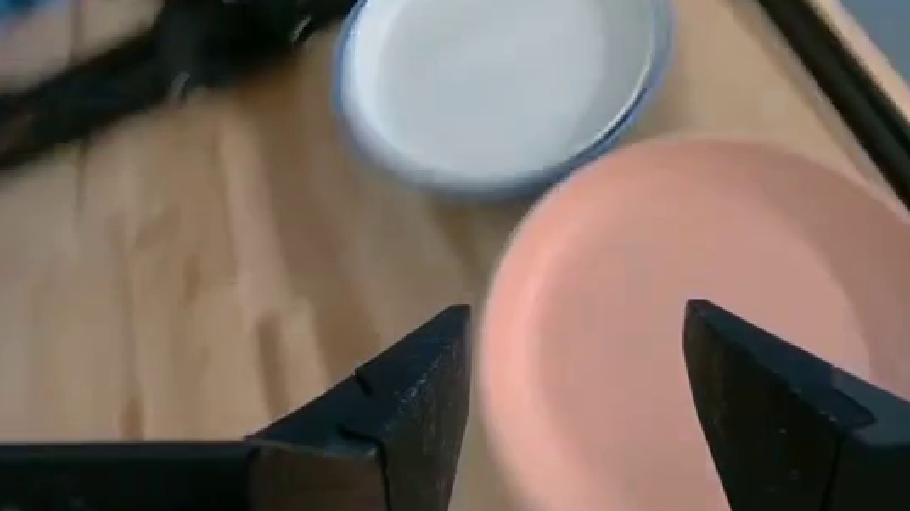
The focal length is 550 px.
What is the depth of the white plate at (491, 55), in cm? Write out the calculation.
Actual span ≈ 18.4 cm
Opposite edges: (337, 62), (666, 62)
Span in pixels = 666 - 337 = 329 px
Depth = focal length * actual span / span in pixels = 550 * 18.4 / 329 = 30.8 cm
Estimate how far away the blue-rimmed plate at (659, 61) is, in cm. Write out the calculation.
Actual span ≈ 18.4 cm
Opposite edges: (337, 62), (668, 62)
Span in pixels = 668 - 337 = 331 px
Depth = focal length * actual span / span in pixels = 550 * 18.4 / 331 = 30.6 cm
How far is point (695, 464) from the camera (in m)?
0.225
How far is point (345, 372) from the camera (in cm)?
34.6
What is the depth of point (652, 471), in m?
0.226
